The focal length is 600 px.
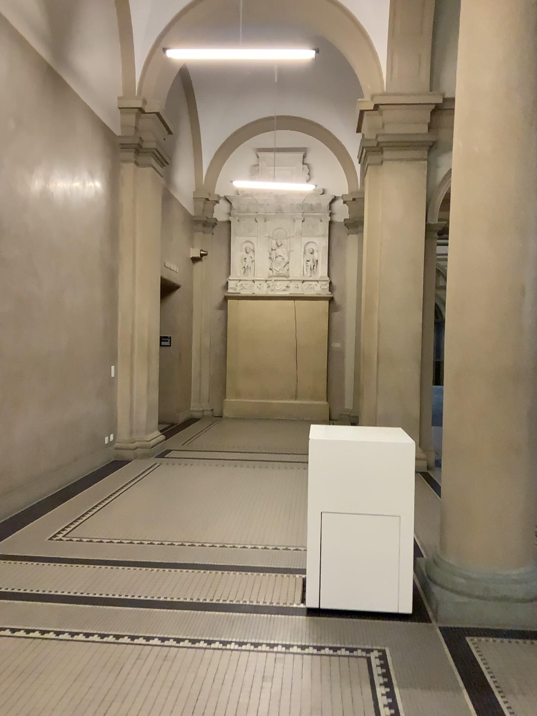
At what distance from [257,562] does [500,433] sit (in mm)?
1889

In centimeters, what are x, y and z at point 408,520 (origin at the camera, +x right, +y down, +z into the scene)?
(78, 93, 337)

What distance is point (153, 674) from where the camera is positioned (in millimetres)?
2730

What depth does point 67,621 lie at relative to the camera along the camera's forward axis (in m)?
3.22

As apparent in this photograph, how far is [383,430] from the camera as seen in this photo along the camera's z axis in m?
3.56

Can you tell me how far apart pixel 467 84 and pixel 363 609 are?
3.08 meters

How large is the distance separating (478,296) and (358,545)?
158 cm

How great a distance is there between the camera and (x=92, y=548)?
4.32 m

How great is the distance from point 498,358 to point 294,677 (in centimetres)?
198

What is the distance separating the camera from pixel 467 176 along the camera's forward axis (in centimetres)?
343

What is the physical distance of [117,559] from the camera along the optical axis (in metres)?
4.13

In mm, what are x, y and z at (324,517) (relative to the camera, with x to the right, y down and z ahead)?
(313, 922, 3400)

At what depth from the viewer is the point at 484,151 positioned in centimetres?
338

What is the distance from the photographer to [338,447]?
3408 millimetres

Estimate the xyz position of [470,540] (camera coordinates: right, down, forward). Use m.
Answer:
(1.17, 1.07, 3.47)

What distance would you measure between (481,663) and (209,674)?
1.30 m

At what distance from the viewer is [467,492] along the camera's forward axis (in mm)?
3465
